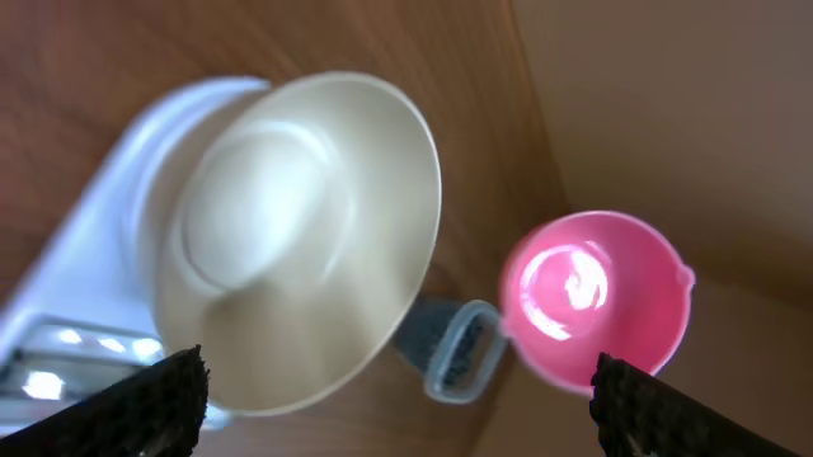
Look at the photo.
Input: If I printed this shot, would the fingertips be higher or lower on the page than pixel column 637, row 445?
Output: Higher
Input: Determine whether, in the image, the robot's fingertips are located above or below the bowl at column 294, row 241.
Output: Below
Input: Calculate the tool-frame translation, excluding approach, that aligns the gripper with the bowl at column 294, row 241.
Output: Left 2.8 inches and down 1.9 inches
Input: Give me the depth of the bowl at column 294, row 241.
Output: About 10.2 inches
